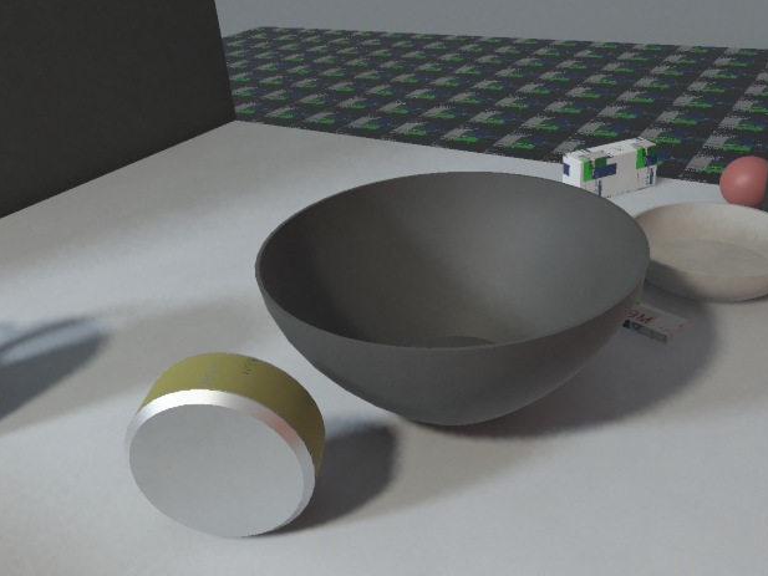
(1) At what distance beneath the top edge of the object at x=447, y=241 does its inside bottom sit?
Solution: 8.8 centimeters
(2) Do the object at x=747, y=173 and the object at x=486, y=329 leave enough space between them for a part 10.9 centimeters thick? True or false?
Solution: true
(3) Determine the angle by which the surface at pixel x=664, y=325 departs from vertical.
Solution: 90 deg
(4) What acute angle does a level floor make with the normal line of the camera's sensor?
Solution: 29 deg
